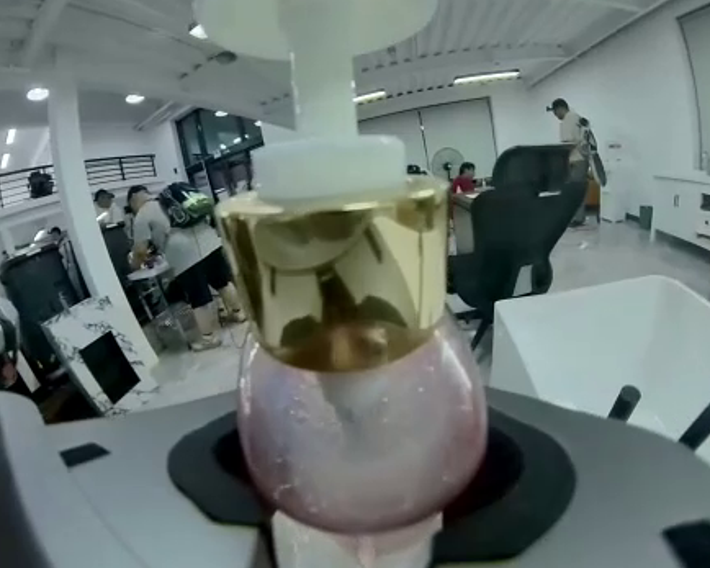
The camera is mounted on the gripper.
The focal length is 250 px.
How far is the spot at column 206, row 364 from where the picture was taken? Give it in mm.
1818 millimetres
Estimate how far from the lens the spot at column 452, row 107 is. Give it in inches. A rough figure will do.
178 inches
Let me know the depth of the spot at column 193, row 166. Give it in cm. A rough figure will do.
684 centimetres
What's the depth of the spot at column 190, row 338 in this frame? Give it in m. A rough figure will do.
2.14 metres
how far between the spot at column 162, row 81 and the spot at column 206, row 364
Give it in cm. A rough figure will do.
317 centimetres
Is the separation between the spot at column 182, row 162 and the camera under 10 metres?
yes
